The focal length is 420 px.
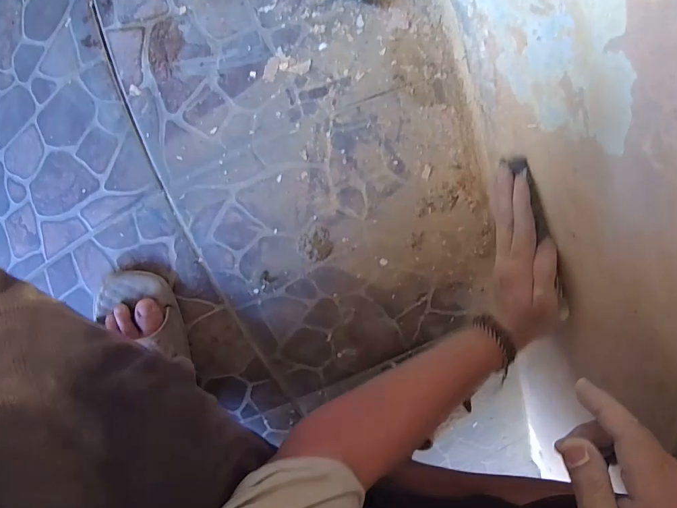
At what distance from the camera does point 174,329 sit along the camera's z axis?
41.7 cm

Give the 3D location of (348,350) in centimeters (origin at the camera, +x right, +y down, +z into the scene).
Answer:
(1.1, 11.3, 48.0)

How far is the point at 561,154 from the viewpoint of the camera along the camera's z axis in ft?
0.896

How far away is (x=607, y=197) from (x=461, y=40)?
21.0 cm

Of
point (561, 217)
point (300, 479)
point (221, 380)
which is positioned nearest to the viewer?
point (300, 479)

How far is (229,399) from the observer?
48.2cm

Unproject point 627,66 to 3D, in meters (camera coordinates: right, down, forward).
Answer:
(0.153, -0.109, 0.171)

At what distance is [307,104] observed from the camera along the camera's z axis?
36.3 centimetres

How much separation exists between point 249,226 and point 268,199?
3.2 cm

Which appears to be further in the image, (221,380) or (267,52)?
(221,380)

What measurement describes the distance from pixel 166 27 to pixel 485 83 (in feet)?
0.982

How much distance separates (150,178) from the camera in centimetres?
36.7

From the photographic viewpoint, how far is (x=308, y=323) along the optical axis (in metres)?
0.455

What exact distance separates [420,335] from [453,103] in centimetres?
27.2

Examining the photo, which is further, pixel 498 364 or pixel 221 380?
pixel 221 380

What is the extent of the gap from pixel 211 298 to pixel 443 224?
0.852 feet

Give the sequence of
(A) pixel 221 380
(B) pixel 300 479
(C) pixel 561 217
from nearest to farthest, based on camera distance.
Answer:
(B) pixel 300 479
(C) pixel 561 217
(A) pixel 221 380

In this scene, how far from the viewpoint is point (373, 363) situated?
1.626ft

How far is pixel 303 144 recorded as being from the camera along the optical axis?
1.240 ft

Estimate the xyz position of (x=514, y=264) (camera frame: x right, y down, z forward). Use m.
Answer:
(0.153, 0.008, 0.340)

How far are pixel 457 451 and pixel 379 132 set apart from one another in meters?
0.505

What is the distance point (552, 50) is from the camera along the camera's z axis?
22.9 centimetres

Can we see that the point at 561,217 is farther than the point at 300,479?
Yes
